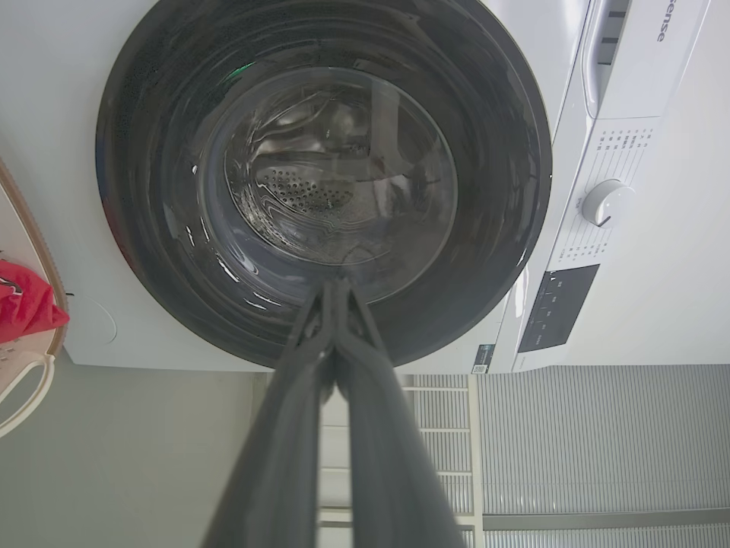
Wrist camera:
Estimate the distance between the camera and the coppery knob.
I don't see the coppery knob anywhere in the frame.

Estimate depth: the spot at pixel (573, 307).
58.1 centimeters

Depth to the white dial, please.
45.8 centimeters

